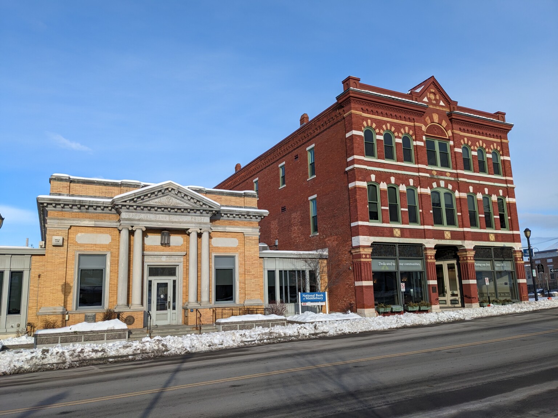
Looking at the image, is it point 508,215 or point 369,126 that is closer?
point 369,126

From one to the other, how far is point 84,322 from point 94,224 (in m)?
5.16

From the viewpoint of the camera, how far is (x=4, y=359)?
44.7 feet

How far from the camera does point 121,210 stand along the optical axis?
74.3 ft

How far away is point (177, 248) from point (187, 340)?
8.72m

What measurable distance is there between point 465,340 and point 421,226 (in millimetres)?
15669

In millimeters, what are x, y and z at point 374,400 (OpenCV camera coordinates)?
(1703, 3402, 7758)

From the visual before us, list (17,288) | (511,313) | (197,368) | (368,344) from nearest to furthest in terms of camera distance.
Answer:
(197,368)
(368,344)
(17,288)
(511,313)

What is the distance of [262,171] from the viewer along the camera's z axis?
42.0 metres

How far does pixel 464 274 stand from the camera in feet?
106

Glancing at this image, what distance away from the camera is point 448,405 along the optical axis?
24.1 ft

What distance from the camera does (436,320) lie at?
79.5 ft

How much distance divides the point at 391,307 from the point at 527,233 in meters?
13.9

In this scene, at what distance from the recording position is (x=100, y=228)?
2294cm

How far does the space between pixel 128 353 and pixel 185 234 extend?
1032cm

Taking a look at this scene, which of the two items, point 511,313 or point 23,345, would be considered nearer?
point 23,345

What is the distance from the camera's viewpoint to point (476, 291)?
32.1m

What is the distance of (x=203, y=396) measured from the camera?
858 centimetres

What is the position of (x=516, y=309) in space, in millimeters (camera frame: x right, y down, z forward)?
(15498, 6581, 28469)

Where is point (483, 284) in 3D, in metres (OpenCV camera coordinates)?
(15.52, 5.73, 33.12)

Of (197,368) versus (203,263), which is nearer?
(197,368)

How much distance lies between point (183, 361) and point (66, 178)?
13496 mm

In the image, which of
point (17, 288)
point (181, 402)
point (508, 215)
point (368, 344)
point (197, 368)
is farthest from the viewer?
point (508, 215)
